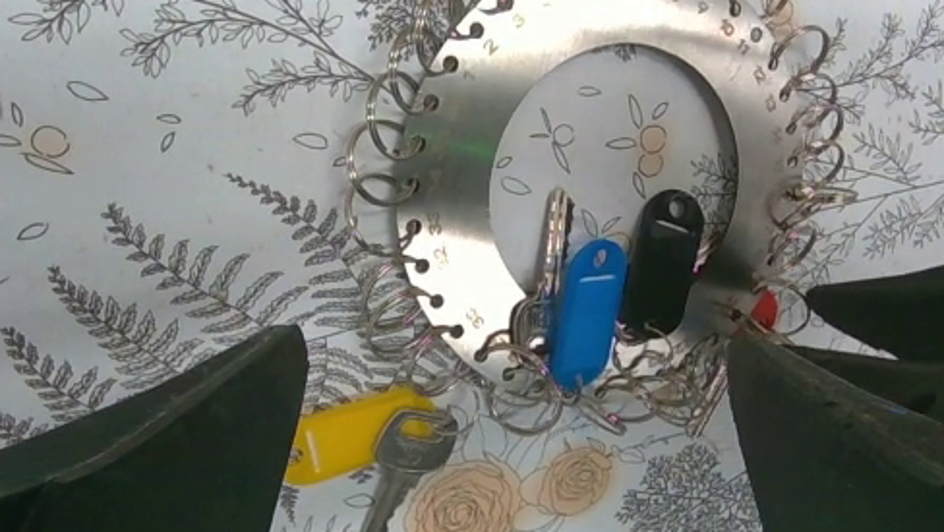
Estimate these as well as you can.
### If the gripper moved a little to the left in this view, would it get closer to the yellow tag at column 335, row 440?
yes

### Picture this frame reflected across its horizontal center line. On which side of the yellow tag at column 335, row 440, left or right, does the blue key at column 594, row 281 land?
right

